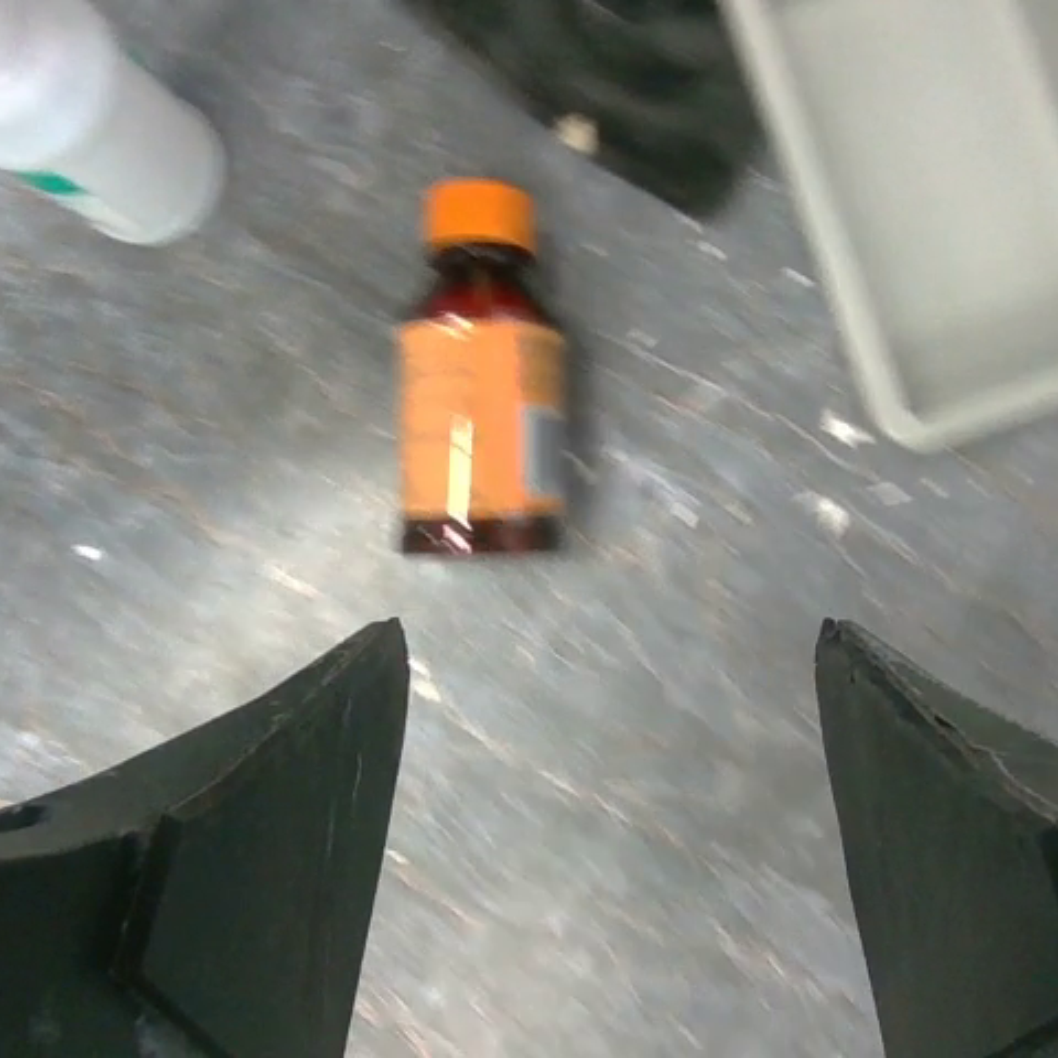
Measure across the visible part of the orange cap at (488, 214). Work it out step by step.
Real size ≈ 2.8 cm
Edge pixels: (426, 212), (532, 216)
Size in the image = √((532 − 426)² + (216 − 212)²) = 106 px
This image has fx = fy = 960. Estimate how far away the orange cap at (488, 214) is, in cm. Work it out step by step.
Distance from the camera = focal length × real size ÷ size in the image = 960 × 2.8 ÷ 106 = 25.4 cm
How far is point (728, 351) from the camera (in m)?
0.279
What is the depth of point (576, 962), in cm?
27.5
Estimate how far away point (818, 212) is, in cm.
23.9
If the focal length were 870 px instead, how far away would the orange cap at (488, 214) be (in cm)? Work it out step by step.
Distance from the camera = focal length × real size ÷ size in the image = 870 × 2.8 ÷ 106 = 23.0 cm
